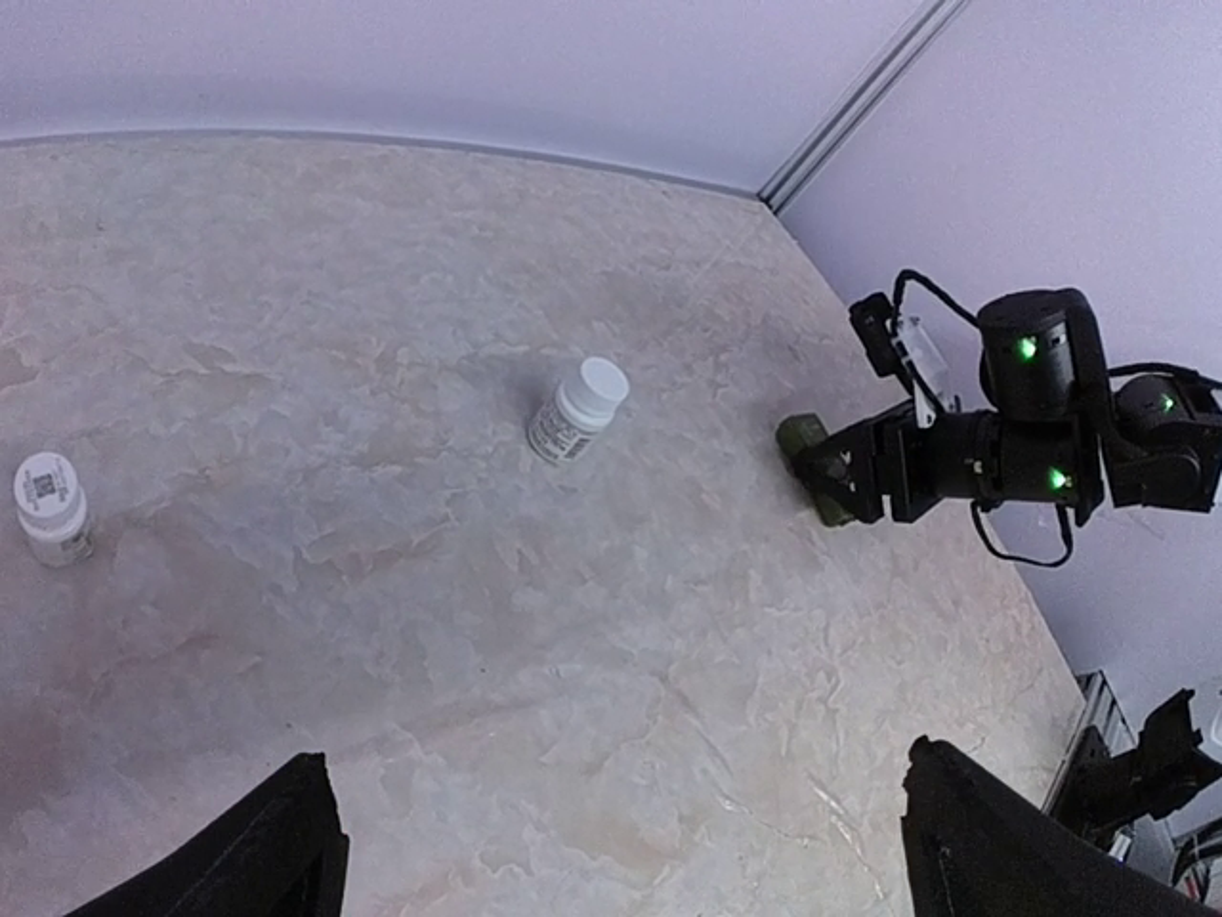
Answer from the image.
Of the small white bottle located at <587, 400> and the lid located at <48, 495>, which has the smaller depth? lid
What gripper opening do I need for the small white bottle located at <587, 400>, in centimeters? 3
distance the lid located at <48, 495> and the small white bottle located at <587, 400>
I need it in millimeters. 249
